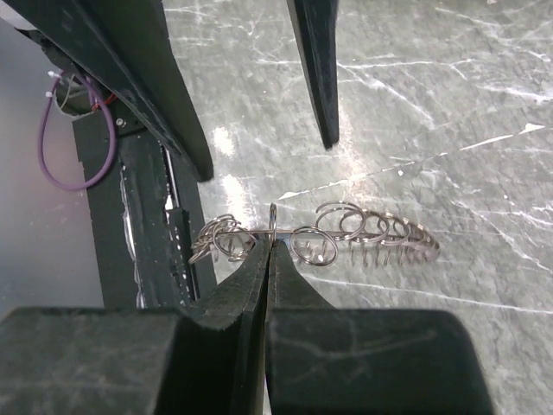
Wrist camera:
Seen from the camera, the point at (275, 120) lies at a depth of 45 centimetres.
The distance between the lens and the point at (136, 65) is 9 centimetres.
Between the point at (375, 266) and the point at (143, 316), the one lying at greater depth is the point at (375, 266).
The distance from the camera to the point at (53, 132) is 50 centimetres.
